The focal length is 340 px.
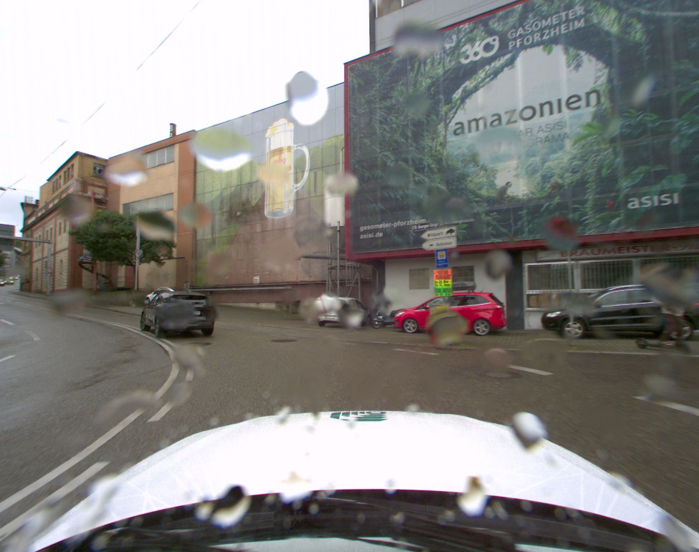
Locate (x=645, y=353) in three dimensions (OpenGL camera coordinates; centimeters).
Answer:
(724, -187, -824)

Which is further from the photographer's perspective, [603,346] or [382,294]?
[382,294]

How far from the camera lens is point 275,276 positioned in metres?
29.7

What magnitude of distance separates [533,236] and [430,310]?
18.4 ft

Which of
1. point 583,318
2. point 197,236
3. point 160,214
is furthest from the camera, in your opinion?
point 160,214

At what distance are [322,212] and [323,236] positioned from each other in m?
2.00

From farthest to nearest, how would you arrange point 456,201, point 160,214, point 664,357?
point 160,214
point 456,201
point 664,357

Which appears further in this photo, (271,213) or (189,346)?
(271,213)

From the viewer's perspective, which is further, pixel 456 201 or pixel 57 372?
pixel 456 201

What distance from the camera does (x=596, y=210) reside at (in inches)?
482

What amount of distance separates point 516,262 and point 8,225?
178 feet

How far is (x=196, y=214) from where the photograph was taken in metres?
34.6

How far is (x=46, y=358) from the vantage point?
7.99m

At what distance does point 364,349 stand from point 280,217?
22635 millimetres

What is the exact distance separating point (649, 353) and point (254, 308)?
2657 centimetres

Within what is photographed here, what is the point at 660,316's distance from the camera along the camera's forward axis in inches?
340

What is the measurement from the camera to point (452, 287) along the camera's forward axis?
13845 millimetres

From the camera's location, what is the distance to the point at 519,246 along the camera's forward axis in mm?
13452

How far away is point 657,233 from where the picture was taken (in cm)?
1147

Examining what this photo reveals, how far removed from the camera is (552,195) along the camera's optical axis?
12.9 meters

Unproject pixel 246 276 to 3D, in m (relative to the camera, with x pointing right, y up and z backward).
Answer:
(-9.35, -0.05, -31.15)

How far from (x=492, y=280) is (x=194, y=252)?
29.5 metres

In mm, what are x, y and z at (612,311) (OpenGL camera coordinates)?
(8312, -1104, -10667)
